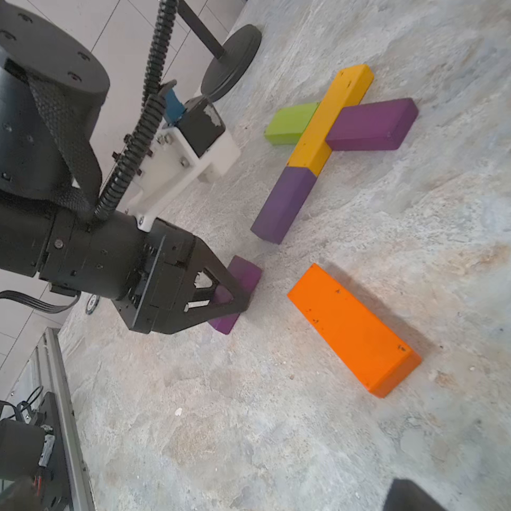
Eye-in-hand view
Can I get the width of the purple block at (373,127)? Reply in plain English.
1.4 inches wide.
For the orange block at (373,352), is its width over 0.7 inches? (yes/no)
Yes
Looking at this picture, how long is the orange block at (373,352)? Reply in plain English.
I'd say 3.4 inches.
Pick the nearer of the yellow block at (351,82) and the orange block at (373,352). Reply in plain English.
The orange block sits closer.
